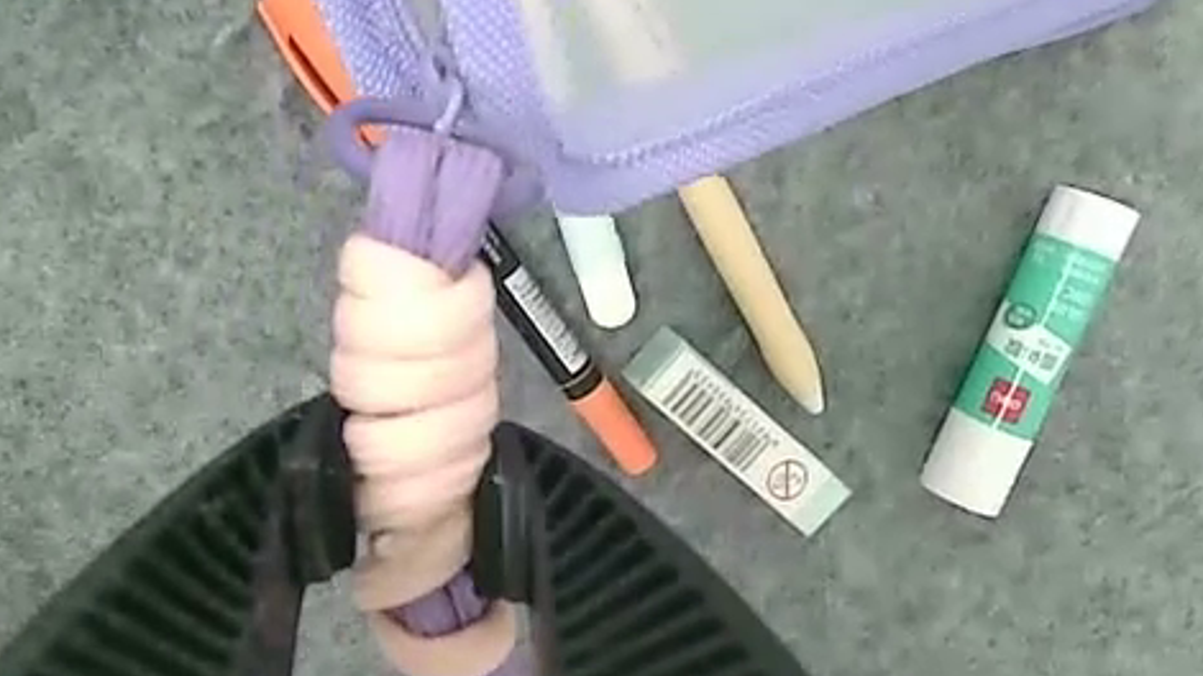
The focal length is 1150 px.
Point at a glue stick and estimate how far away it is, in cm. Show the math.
Location: (1030, 349)
Edges: (953, 506), (1100, 195)
Span in pixels = sqrt((1100 - 953)^2 + (506 - 195)^2) = 344 px
Real span ≈ 8.2 cm
Depth = focal length * real span / span in pixels = 1150 * 8.2 / 344 = 27.4 cm
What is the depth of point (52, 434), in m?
0.256
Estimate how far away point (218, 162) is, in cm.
25.1
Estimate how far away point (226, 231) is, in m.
0.254
